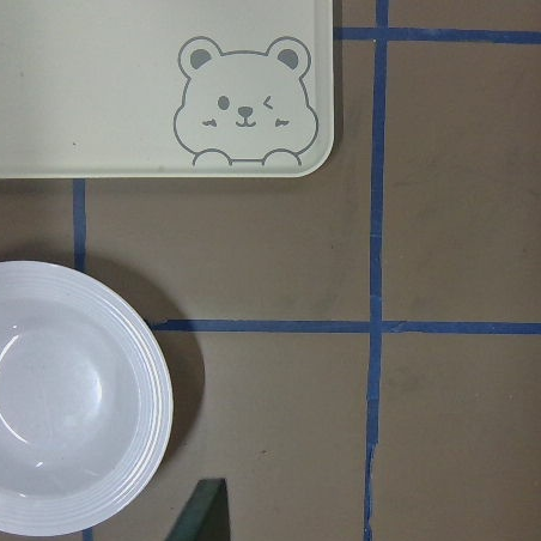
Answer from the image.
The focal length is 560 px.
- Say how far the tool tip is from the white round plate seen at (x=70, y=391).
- 39.4 cm
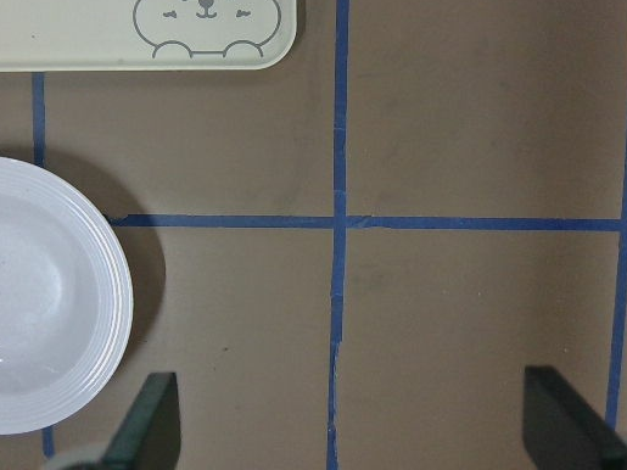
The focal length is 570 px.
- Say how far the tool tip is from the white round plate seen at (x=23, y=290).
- 39.4 cm
